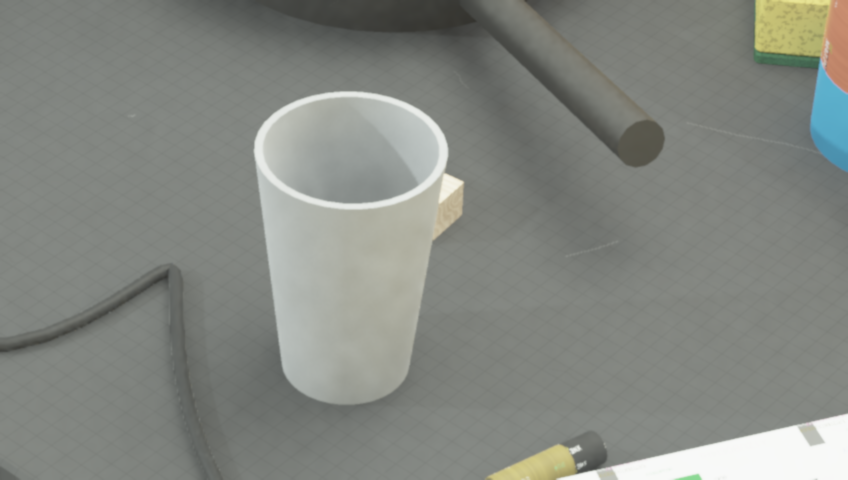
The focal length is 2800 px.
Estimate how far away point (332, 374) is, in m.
1.12
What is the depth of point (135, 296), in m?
1.17
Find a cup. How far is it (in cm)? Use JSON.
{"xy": [348, 250], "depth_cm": 106.6}
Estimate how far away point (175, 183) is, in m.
1.24
